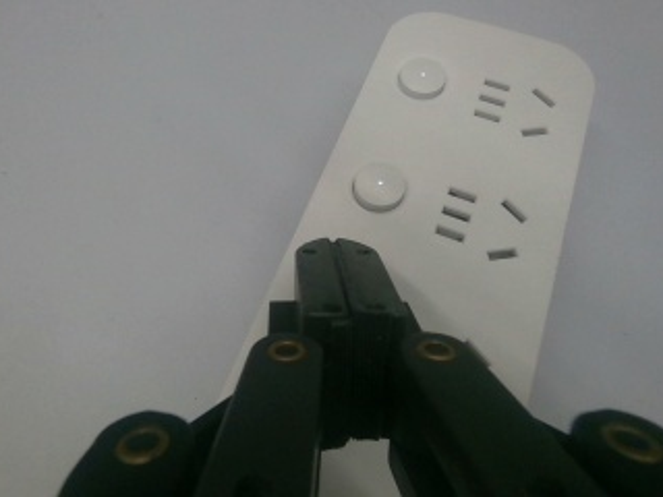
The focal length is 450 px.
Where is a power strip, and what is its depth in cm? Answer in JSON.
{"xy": [475, 156], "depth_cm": 12.8}
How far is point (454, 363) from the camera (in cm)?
6.3
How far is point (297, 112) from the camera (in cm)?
17.6
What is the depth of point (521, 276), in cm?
11.3
